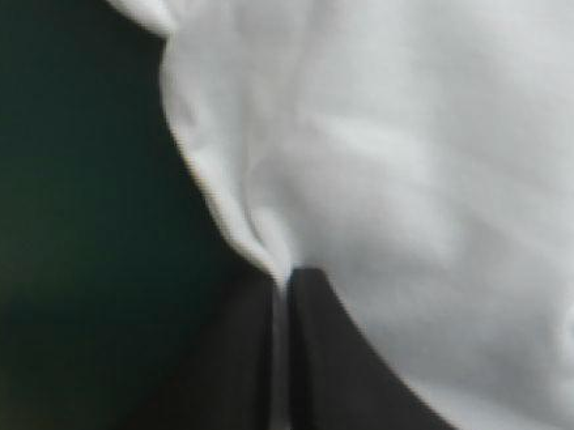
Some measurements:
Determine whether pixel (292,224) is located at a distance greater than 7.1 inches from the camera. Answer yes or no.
No.
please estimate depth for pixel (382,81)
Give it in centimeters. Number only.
11.3
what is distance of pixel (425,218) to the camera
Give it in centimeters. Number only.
11.6
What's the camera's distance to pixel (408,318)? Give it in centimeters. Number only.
12.0
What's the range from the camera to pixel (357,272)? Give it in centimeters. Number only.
11.8
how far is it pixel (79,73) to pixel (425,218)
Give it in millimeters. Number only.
66
